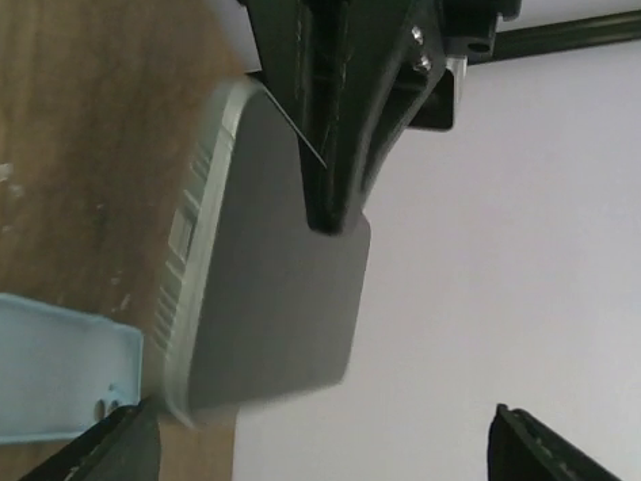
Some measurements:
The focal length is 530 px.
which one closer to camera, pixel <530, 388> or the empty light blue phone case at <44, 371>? the empty light blue phone case at <44, 371>
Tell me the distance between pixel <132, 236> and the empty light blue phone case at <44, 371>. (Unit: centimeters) 13.6 centimeters
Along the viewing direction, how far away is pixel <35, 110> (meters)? 0.332 meters
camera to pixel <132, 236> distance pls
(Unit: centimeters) 42.2 centimeters
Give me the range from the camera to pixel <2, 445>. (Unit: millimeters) 282 millimeters
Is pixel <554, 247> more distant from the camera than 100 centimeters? no
